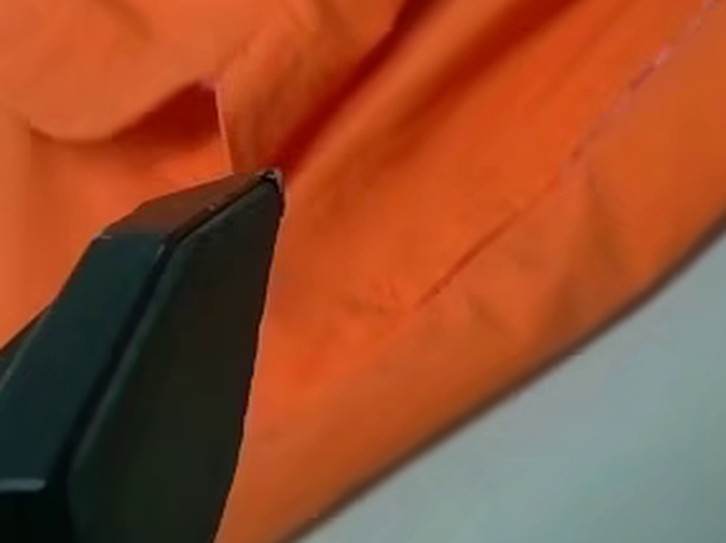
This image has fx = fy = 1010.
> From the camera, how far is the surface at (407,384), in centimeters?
Close to 19.1 cm.
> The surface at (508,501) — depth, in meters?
Close to 0.193 m.
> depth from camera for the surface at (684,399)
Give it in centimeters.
The depth is 18.8 cm.
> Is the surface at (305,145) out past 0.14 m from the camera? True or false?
true
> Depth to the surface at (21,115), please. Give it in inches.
Roughly 10.0 in.
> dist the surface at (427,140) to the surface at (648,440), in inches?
3.0 in
